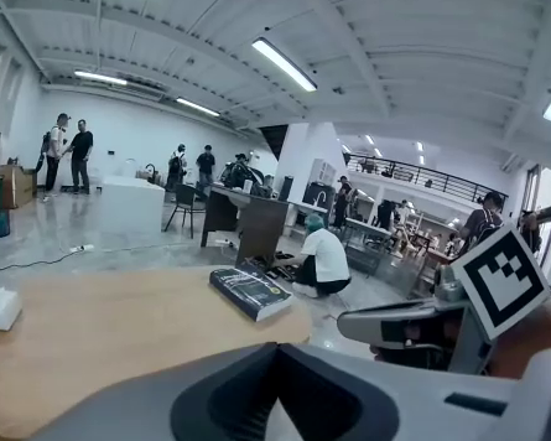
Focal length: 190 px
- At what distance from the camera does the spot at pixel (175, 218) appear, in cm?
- 306.9 centimeters, roughly.
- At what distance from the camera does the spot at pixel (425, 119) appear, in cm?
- 245.8 centimeters, roughly.
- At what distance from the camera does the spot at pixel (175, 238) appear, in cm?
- 219.3 centimeters, roughly.
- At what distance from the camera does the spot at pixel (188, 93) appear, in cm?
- 390.5 centimeters, roughly.
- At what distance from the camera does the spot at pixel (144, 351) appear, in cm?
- 27.7 centimeters, roughly.
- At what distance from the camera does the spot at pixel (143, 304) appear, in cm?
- 41.0 centimeters, roughly.
